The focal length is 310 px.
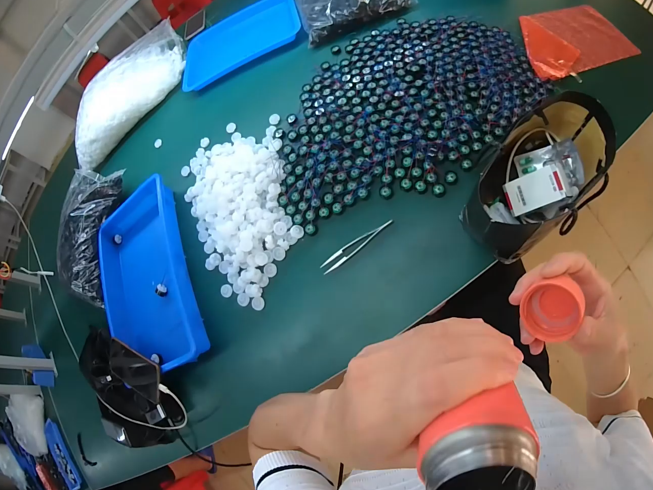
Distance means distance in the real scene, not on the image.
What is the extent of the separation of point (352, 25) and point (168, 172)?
1.676ft

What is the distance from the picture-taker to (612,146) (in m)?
0.226

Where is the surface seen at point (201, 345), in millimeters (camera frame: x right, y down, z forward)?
(-210, 162, 464)

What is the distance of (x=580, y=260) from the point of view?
17.4cm

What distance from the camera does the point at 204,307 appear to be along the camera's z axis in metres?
0.512

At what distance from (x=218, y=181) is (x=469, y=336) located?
50.4 cm

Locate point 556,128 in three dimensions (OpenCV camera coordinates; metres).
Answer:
(0.304, -0.160, 0.313)

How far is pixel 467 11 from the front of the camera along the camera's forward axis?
1.570 ft

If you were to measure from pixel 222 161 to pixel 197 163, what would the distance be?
85 mm

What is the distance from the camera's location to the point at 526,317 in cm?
19.4

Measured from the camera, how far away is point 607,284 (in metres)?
0.173

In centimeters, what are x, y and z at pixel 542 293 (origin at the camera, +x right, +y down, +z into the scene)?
(16.2, 3.9, 19.4)

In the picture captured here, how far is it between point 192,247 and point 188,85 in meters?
0.418

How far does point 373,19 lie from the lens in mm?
534

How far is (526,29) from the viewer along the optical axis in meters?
0.412

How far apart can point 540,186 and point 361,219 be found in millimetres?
262

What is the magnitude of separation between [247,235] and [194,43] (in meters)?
0.678

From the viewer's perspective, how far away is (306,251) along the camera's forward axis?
0.479 meters
